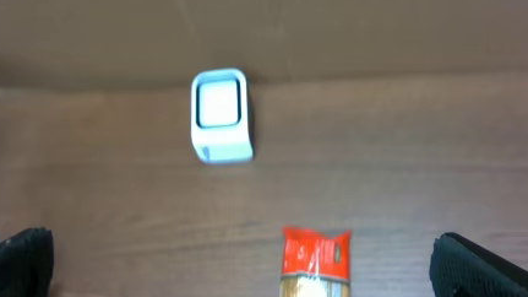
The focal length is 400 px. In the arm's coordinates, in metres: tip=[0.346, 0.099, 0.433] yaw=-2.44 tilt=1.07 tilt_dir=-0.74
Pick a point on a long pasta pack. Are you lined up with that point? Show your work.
Long pasta pack: pixel (315, 265)
Where the gripper would land, going straight down: below the image
Error right in the image ~ -0.011 m
Error up in the image ~ 0.094 m
Image right, in the arm's axes = (cos(yaw), sin(yaw)) = (cos(-2.44), sin(-2.44)) = (-0.764, -0.645)
Image up, in the arm's axes = (-sin(yaw), cos(yaw)) = (0.645, -0.764)
Move = error right * image right + error up * image up = -0.011 * (-0.764, -0.645) + 0.094 * (0.645, -0.764) = (0.069, -0.065) m
Goal = tip + move = (0.346, 0.099) + (0.069, -0.065) = (0.415, 0.034) m
Distance to move = sqrt(0.069**2 + (-0.065)**2) = 0.095 m
Lined up (within 0.02 m)? 0.095 >= 0.02, so no
